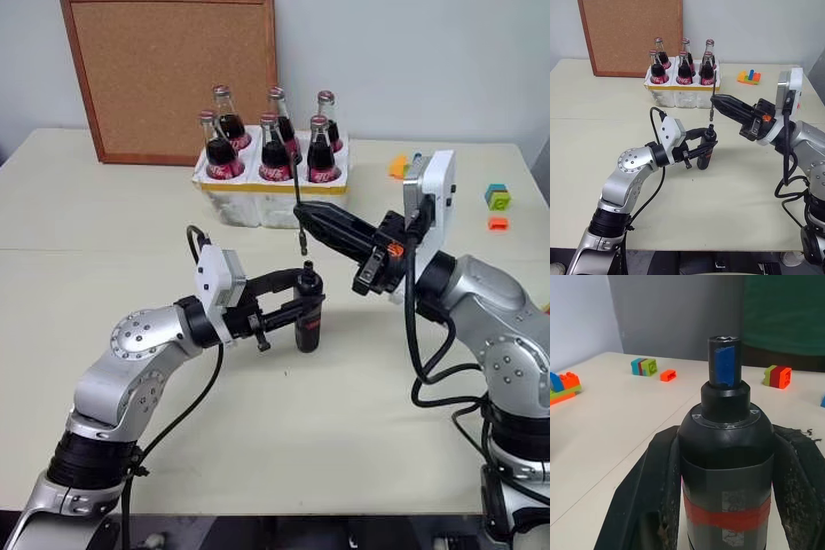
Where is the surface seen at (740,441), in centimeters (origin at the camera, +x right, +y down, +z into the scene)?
(1.6, 0.9, 7.5)

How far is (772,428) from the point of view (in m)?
0.08

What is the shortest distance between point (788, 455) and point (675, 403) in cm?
36.5

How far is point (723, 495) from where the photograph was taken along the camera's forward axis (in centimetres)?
8.0

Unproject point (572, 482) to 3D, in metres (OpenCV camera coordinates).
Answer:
(-0.129, 0.079, 0.290)

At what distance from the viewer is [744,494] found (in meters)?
0.08

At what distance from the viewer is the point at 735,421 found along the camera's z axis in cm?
7.9

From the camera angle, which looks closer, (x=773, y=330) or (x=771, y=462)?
(x=771, y=462)

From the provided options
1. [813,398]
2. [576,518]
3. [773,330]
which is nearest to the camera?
[576,518]

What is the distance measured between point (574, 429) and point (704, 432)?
0.36m

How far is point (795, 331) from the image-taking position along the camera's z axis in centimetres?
49.8

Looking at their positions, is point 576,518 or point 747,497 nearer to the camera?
point 747,497

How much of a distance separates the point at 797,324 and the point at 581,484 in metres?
0.47

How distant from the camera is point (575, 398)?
1.634ft

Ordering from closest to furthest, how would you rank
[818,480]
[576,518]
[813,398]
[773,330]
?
[818,480], [576,518], [813,398], [773,330]

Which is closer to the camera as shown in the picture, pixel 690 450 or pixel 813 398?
pixel 690 450

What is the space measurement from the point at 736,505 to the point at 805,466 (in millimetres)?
27

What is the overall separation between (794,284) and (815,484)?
50.3 centimetres

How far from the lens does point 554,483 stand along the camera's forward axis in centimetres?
29.2

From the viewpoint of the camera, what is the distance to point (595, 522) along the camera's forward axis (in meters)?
0.24

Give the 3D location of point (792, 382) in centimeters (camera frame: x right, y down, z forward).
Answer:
(19.8, -5.8, 46.7)

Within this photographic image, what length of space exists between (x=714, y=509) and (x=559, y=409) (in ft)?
1.46

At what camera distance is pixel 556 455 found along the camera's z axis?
0.34 m
